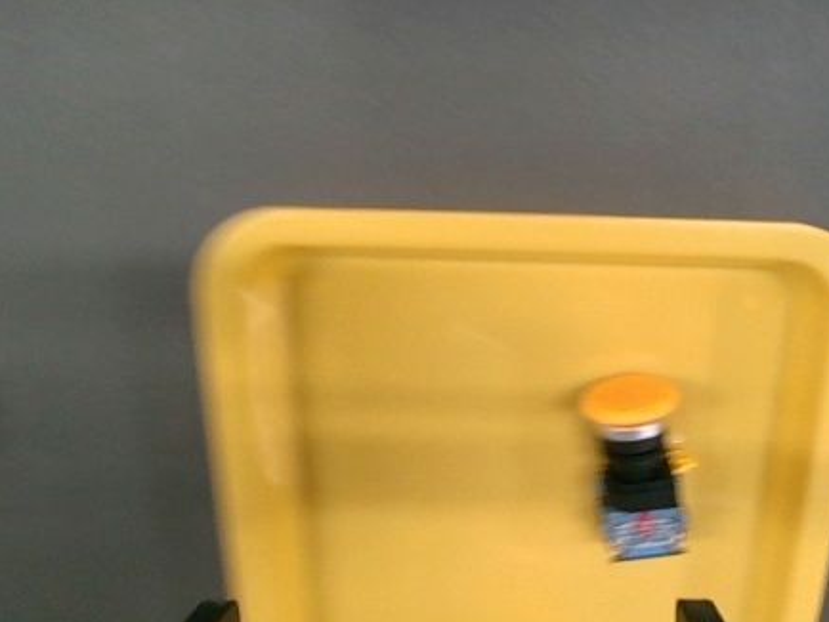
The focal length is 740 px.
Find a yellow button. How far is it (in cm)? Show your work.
Pixel: (621, 401)
Opposite edges: (579, 400), (679, 400)
Size in pixels = 679 - 579 = 100 px
Actual size ≈ 4.1 cm
Distance from the camera = focal length × actual size / size in pixels = 740 × 4.1 / 100 = 30.3 cm
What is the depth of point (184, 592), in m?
0.381
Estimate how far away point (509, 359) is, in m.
0.325
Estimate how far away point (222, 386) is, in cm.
31.0
